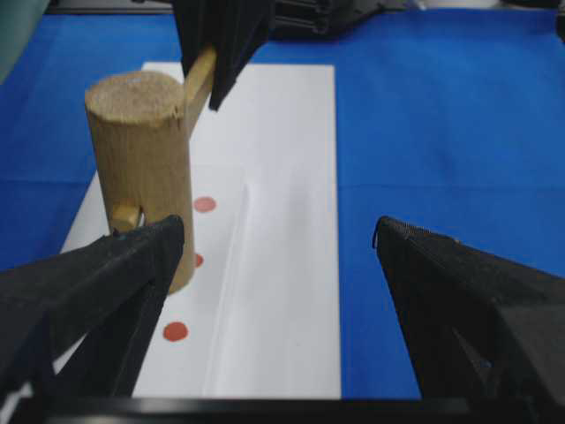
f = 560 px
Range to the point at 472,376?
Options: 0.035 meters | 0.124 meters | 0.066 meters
0.124 meters
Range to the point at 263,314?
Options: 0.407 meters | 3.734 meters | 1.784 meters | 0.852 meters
0.407 meters
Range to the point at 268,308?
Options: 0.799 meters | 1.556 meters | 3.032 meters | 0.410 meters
0.410 meters
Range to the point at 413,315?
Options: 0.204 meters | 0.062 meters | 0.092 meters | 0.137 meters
0.137 meters
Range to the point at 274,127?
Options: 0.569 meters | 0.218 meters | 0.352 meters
0.569 meters
